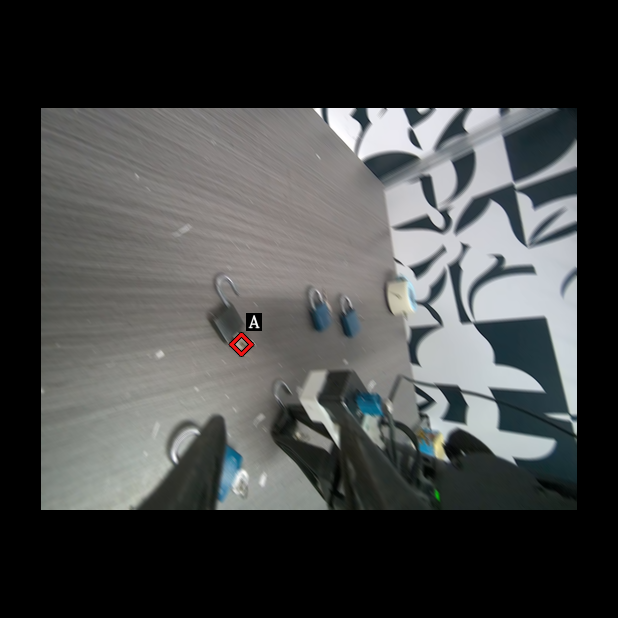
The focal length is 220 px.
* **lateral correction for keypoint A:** left
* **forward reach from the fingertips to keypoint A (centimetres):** 15
